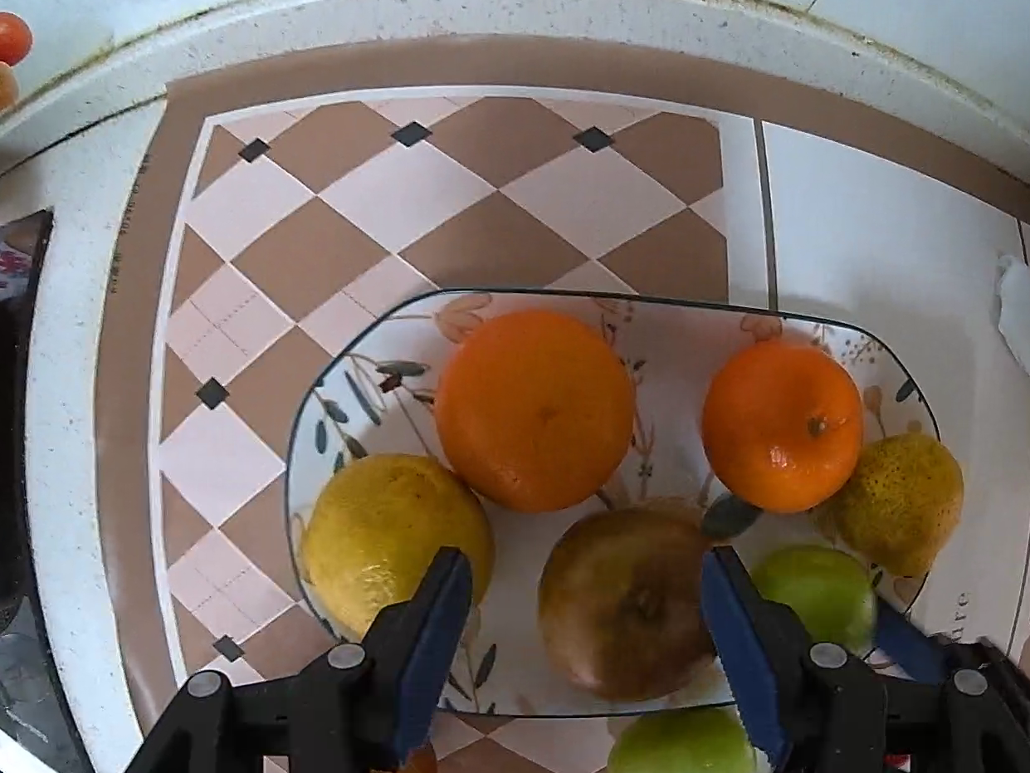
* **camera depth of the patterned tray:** 7 inches
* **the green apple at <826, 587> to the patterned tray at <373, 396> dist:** 7 inches
